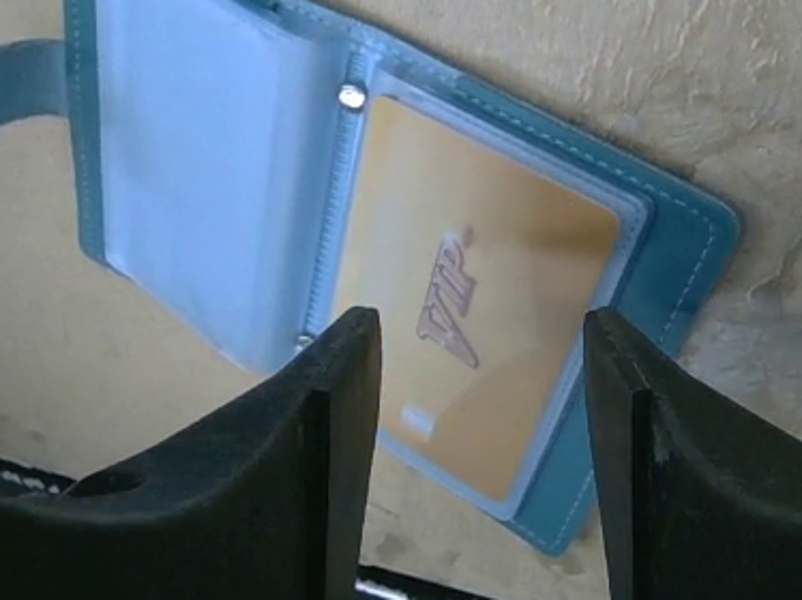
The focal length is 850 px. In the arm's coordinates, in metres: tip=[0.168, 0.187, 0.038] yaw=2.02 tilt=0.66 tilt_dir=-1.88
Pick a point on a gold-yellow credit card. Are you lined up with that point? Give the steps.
Gold-yellow credit card: pixel (485, 322)
Where the gripper would land if lowered straight down: (540, 270)
Gap right in the picture ≈ -0.014 m
Gap up in the picture ≈ -0.017 m
Picture right, in the arm's axes = (cos(yaw), sin(yaw)) = (cos(2.02), sin(2.02)) = (-0.434, 0.901)
Picture up, in the arm's axes = (-sin(yaw), cos(yaw)) = (-0.901, -0.434)
Move = gap right × picture right + gap up × picture up = -0.014 × (-0.434, 0.901) + (-0.017) × (-0.901, -0.434) = (0.021, -0.005) m
New position = tip + move = (0.168, 0.187) + (0.021, -0.005) = (0.189, 0.182) m
Distance to move = √(0.021² + (-0.005)²) = 0.022 m
Lined up (within 0.02 m)? 0.022 ≥ 0.02, so no
